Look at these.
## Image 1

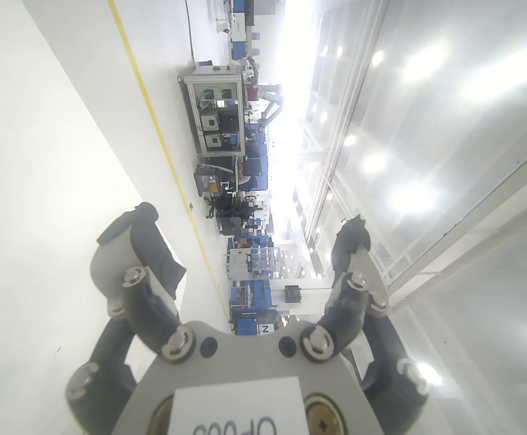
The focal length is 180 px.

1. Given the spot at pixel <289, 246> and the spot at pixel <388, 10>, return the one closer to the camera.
the spot at pixel <388, 10>
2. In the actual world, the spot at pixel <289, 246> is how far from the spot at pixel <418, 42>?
approx. 6.38 metres
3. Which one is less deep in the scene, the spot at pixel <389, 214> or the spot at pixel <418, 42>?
the spot at pixel <418, 42>
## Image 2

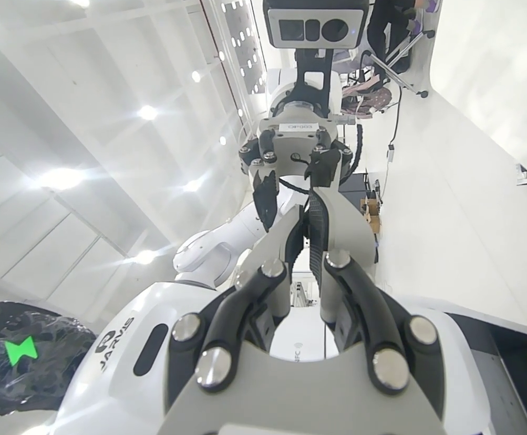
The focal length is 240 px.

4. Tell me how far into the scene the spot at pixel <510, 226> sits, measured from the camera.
approx. 1.03 metres
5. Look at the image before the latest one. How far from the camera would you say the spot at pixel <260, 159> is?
approx. 3.57 metres
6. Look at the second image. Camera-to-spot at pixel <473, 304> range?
approx. 1.41 metres
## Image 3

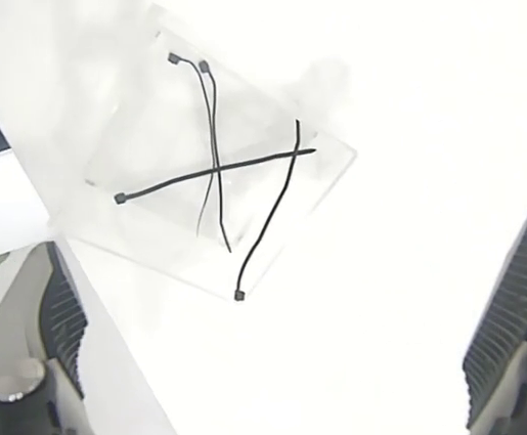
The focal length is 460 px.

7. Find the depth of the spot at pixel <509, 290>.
approx. 0.09 metres
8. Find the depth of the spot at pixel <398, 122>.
approx. 0.23 metres
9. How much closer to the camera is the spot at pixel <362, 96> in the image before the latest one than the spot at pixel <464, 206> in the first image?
1.02 metres
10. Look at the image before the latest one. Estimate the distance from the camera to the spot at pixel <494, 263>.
approx. 1.17 metres
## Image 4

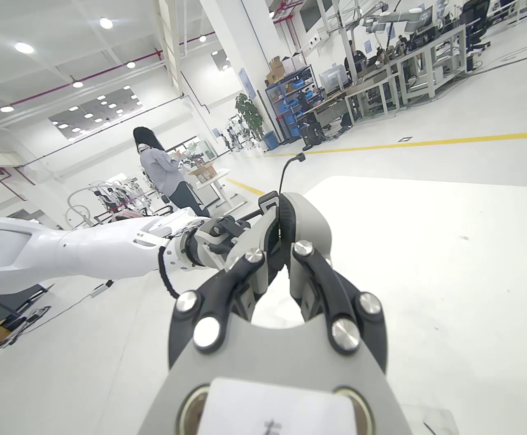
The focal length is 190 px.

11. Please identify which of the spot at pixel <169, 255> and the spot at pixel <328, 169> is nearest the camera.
the spot at pixel <169, 255>
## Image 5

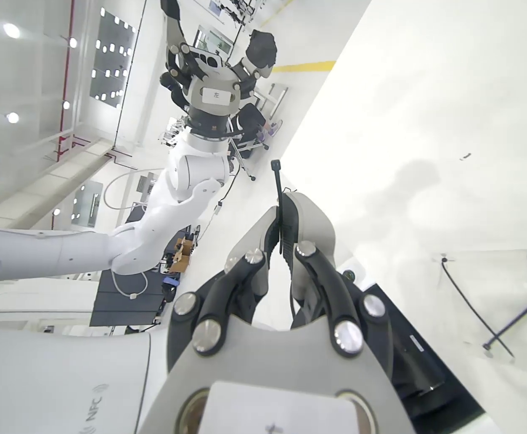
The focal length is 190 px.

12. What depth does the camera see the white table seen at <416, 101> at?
approx. 0.29 metres
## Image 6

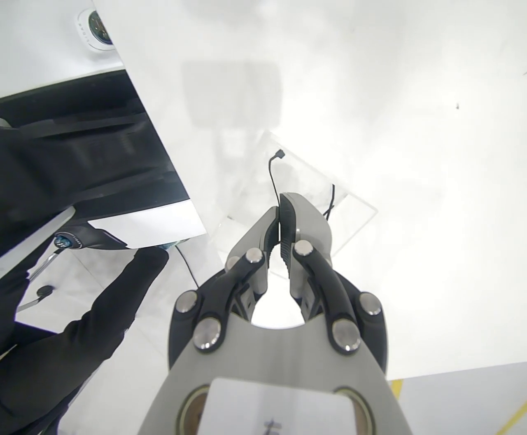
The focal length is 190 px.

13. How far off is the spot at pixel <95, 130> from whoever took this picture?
approx. 0.43 metres
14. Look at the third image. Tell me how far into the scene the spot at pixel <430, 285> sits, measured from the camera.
approx. 0.28 metres
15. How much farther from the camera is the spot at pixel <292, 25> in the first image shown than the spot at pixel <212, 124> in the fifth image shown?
5.12 metres
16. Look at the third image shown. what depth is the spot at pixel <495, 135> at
approx. 0.24 metres
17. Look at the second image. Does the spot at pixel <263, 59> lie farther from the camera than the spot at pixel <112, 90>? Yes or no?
yes
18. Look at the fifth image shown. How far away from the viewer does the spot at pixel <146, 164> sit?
approx. 6.42 metres
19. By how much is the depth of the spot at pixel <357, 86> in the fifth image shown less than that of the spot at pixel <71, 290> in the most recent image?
0.68 metres
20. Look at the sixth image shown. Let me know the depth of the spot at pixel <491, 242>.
approx. 0.20 metres
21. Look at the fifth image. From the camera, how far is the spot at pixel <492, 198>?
approx. 0.19 metres
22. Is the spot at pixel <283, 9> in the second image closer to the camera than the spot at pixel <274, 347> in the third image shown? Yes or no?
yes
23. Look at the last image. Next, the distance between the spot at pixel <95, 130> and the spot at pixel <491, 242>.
approx. 0.73 metres
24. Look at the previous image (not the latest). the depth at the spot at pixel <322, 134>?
approx. 0.49 metres
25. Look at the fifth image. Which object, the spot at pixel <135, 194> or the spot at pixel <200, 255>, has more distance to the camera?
the spot at pixel <135, 194>
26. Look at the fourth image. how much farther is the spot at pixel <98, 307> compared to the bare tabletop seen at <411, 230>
approx. 1.92 metres
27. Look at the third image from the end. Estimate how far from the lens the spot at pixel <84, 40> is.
approx. 3.86 metres
